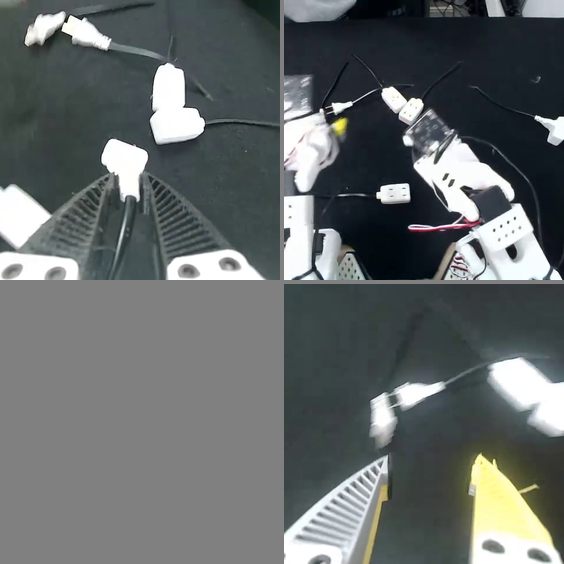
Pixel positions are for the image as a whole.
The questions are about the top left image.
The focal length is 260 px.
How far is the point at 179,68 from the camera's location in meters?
0.28

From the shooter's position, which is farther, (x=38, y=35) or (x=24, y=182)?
(x=38, y=35)

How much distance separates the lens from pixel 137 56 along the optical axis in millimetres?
298

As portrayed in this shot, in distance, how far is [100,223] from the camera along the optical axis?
0.10 metres

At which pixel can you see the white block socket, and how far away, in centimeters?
[176,125], 25.4 centimeters

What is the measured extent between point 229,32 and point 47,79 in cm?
23.8

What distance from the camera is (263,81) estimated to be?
0.33 metres

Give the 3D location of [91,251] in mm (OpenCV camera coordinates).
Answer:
(-15, 35, 83)

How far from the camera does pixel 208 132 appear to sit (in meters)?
0.28

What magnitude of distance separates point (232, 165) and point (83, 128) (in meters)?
0.16

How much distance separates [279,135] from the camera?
0.30 meters

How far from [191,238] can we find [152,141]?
0.18m

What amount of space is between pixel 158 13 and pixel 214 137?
173mm

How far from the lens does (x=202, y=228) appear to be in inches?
3.42

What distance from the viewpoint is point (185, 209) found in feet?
0.32

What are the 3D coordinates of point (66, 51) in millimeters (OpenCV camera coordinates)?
(-77, -94, 281)

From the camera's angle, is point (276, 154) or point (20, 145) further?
point (276, 154)
